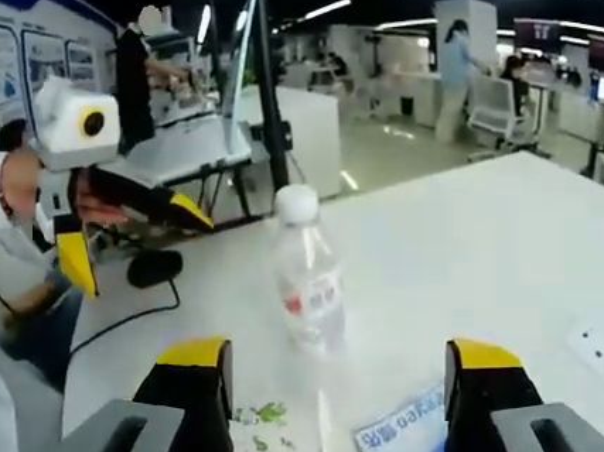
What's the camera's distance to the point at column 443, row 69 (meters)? 2.817 m
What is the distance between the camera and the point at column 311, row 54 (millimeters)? 4586 mm
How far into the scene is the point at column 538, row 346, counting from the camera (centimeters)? 23.5 cm
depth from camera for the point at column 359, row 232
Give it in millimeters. 483 mm
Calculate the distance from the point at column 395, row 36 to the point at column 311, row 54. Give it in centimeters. 148.6 cm
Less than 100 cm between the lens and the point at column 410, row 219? Yes
